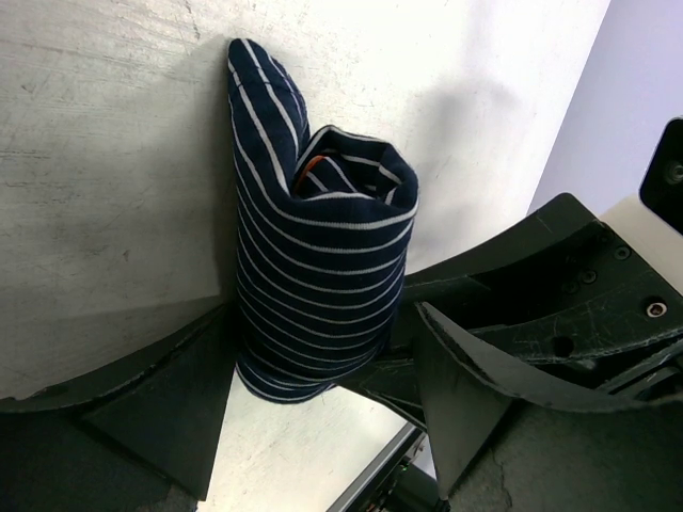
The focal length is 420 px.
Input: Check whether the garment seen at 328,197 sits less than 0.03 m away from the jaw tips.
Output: no
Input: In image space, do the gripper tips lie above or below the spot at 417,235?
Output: below
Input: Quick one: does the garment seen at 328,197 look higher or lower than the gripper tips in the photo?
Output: higher
